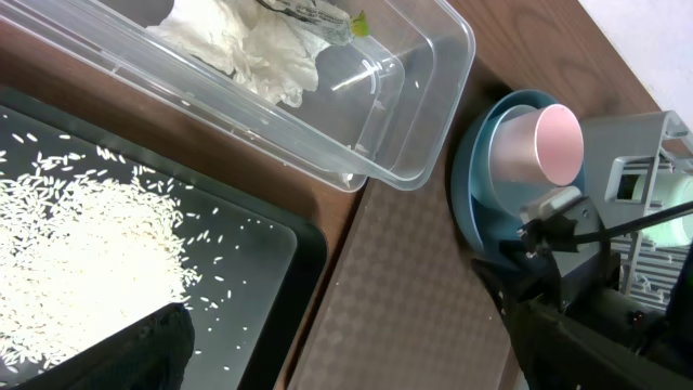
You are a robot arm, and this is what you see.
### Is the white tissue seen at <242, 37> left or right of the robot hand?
Left.

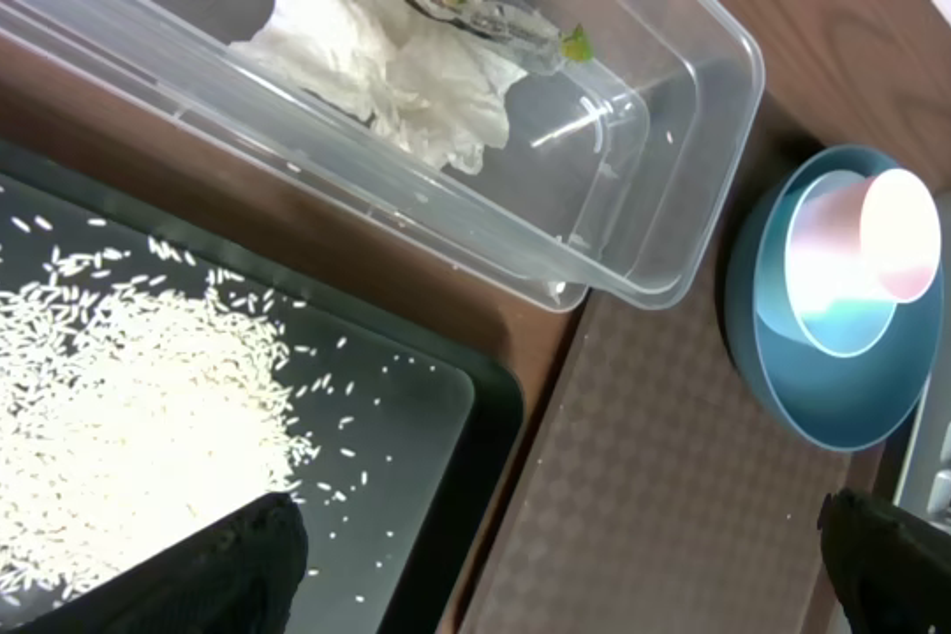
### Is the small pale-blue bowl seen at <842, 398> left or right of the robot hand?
Right.

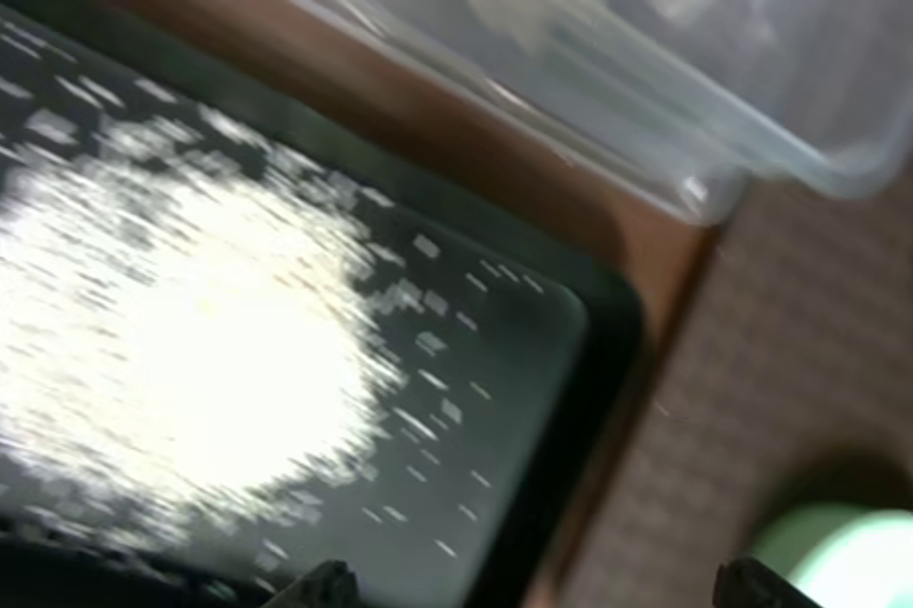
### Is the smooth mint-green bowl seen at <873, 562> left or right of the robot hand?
Right.

